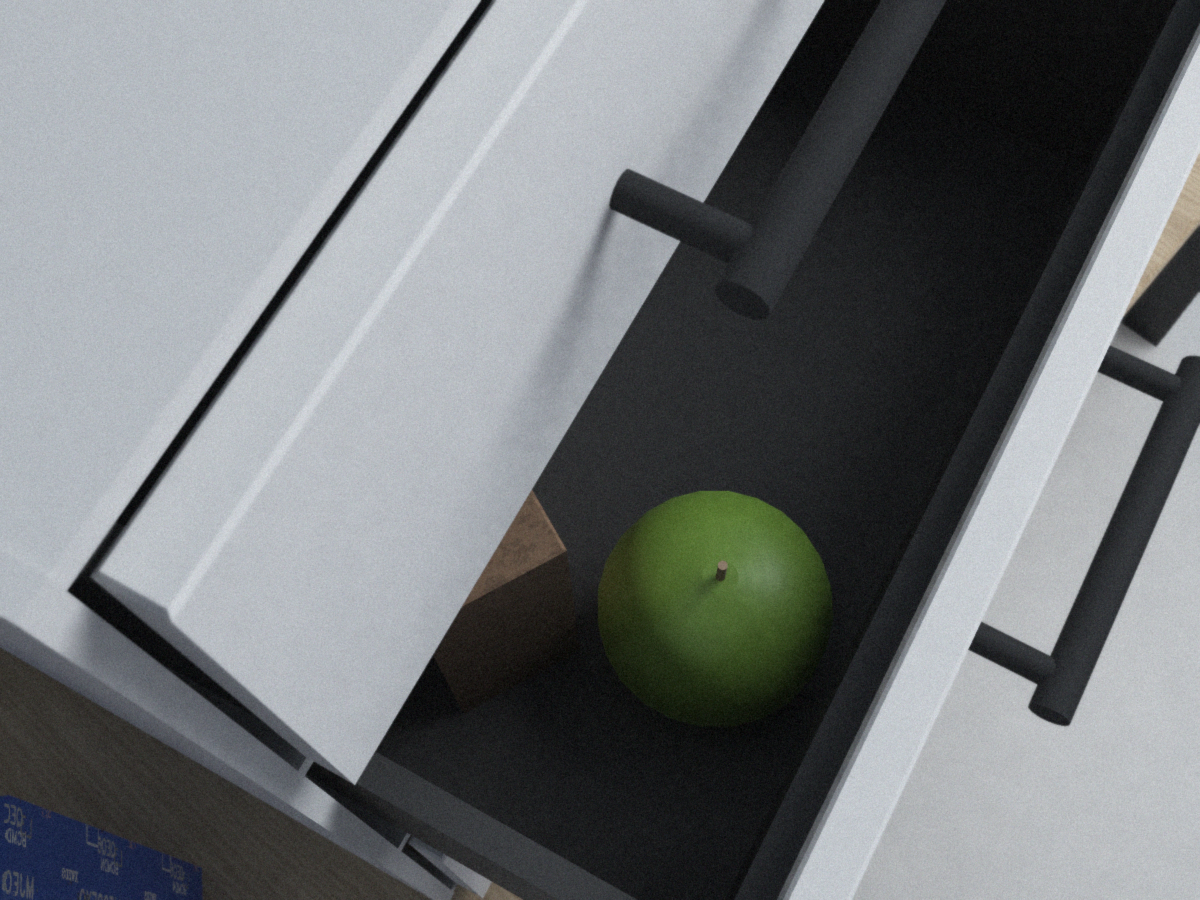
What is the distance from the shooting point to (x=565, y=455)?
46.0 cm

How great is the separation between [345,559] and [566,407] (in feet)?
0.31

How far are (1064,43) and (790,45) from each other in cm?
14.8

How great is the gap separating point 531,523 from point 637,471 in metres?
0.12

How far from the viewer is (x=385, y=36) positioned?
7.60 inches

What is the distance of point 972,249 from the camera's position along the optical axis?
0.48 metres

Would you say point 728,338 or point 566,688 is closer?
point 566,688

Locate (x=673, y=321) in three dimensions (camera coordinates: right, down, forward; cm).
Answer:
(2.4, -4.2, 47.6)

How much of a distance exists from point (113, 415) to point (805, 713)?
0.29 m

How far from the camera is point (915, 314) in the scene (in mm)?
475

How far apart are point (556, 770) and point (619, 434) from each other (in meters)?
0.11

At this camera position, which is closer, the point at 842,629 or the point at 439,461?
the point at 439,461

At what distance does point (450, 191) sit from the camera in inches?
7.64

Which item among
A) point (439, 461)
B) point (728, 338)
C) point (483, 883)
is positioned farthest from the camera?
point (483, 883)

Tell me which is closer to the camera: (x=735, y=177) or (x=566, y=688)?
(x=566, y=688)

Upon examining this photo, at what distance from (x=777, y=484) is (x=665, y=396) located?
46mm

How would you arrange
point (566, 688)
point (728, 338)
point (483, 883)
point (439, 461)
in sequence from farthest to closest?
point (483, 883), point (728, 338), point (566, 688), point (439, 461)

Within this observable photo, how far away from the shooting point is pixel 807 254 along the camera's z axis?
484 mm

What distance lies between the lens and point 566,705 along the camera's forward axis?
1.412ft

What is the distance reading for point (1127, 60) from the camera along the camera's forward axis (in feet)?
1.46

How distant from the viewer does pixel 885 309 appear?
1.563 feet

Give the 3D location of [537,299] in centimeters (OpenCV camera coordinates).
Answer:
(-1.1, -2.6, 25.1)

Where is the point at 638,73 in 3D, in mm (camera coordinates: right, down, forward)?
(6, -63, 244)
